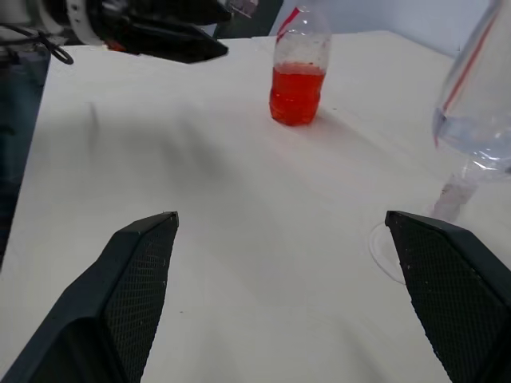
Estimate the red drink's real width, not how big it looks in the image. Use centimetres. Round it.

6 cm

